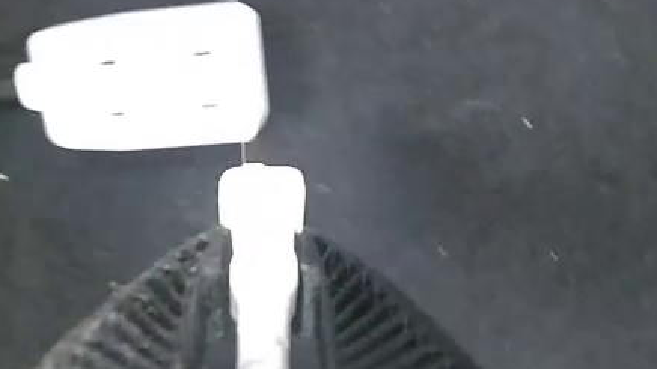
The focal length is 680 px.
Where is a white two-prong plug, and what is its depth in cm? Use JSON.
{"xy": [261, 204], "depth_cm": 13.5}
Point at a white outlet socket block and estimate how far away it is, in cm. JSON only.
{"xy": [148, 76], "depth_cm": 14.9}
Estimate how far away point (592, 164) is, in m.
0.176
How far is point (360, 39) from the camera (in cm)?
16.7
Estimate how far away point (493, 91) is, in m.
0.170
